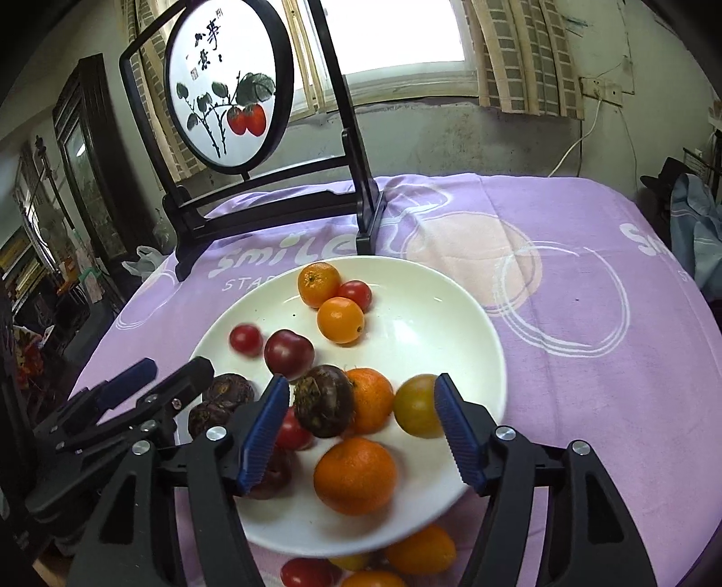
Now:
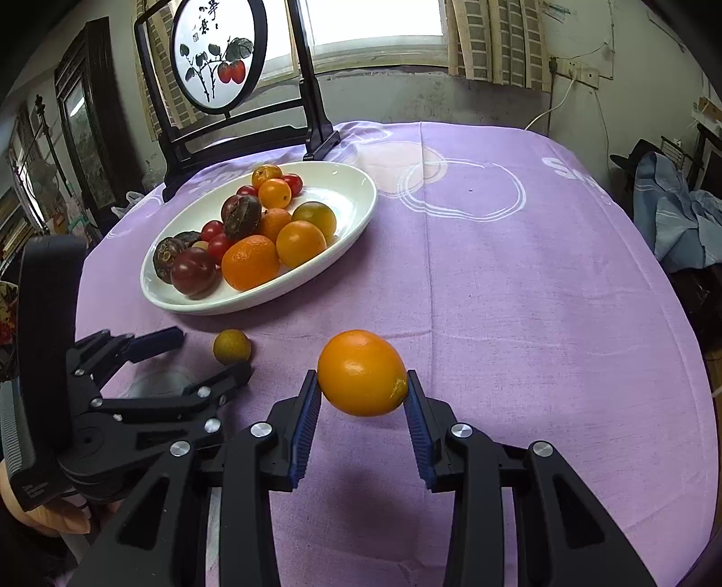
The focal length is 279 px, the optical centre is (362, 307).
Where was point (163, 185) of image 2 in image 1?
[174, 259]
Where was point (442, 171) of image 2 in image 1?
[538, 267]
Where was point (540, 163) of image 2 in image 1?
[623, 237]
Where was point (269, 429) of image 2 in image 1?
on the gripper
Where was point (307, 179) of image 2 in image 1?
[376, 285]
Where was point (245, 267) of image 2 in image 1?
[356, 502]
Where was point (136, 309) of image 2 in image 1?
hidden
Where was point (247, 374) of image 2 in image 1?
out of view
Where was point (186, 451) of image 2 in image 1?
on the gripper
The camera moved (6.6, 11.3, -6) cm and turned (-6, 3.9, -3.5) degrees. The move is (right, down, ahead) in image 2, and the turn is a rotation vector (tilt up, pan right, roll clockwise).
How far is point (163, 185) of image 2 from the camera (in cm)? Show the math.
Same point in image 1: (174, 259)
Lens distortion: too large to triangulate
Depth: about 48.5 cm
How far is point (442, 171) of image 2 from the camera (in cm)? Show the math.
Same point in image 1: (538, 267)
Lens distortion: too large to triangulate
Depth: about 30.5 cm
